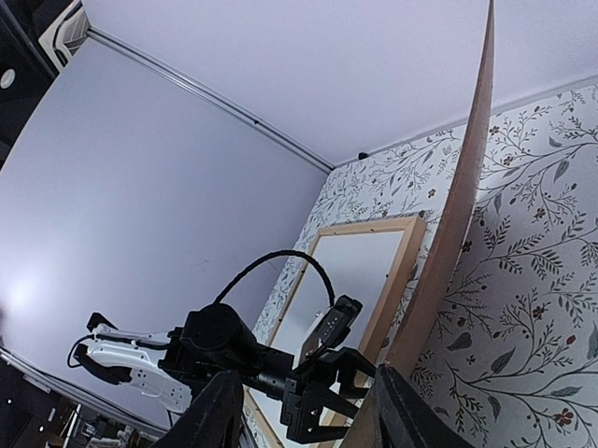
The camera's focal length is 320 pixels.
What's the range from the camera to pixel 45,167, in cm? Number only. 71.6
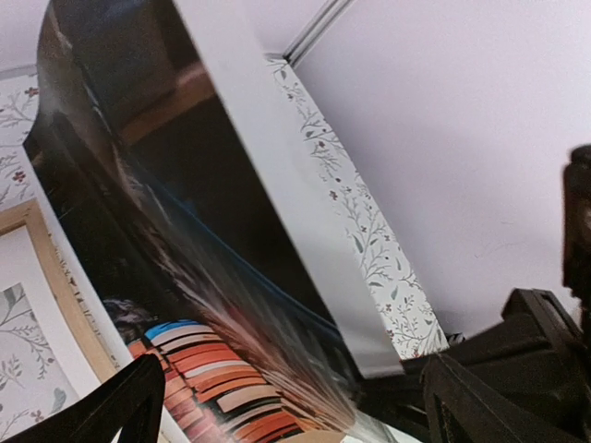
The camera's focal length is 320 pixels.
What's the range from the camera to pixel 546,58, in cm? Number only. 33.9
